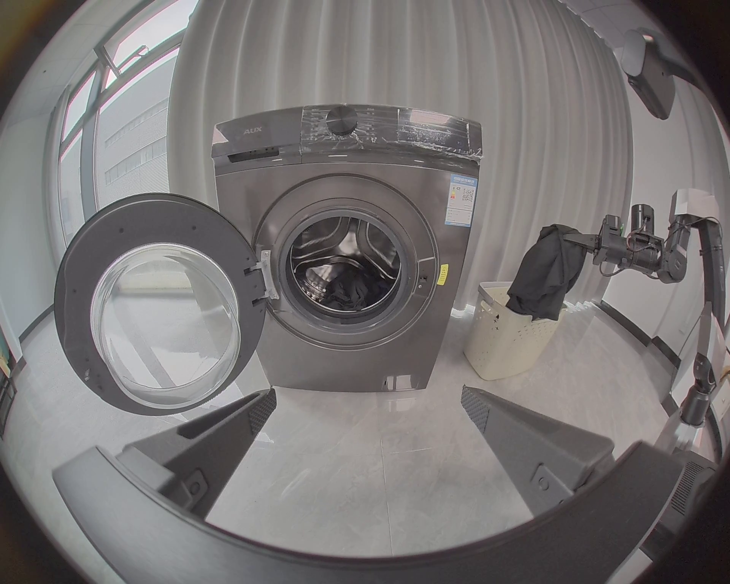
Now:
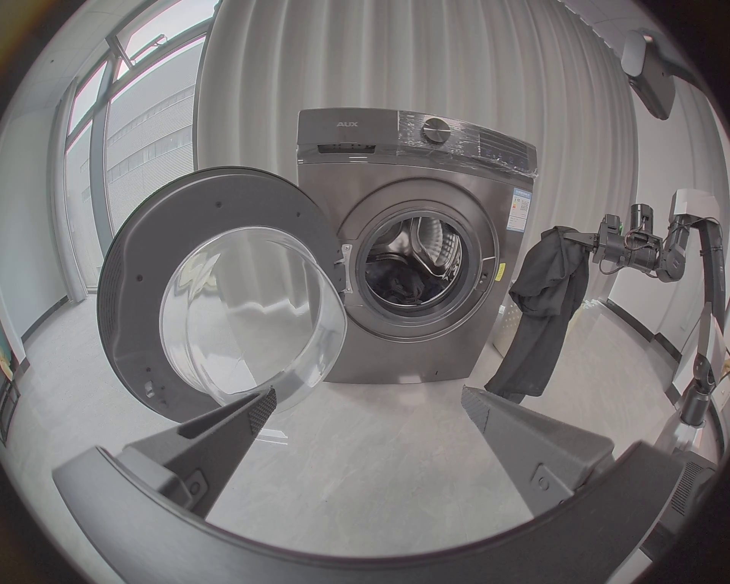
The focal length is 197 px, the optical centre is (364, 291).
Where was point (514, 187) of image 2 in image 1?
[450, 173]
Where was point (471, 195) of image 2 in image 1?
[396, 188]
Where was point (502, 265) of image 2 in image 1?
[444, 266]
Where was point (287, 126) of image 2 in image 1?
hidden
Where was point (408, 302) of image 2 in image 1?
[347, 308]
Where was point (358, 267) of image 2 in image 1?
[279, 273]
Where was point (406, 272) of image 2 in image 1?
[351, 275]
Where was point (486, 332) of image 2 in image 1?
[436, 340]
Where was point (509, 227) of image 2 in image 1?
[448, 221]
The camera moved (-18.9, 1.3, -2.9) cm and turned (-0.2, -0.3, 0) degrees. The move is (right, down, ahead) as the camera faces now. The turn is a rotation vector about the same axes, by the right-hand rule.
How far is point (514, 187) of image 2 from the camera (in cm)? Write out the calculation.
Match in image 1: (450, 173)
Lens distortion: too large to triangulate
Depth by eye ~ 38.5 cm
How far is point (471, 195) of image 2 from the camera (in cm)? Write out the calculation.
Match in image 1: (396, 188)
Lens distortion: too large to triangulate
Depth by eye ~ 40.2 cm
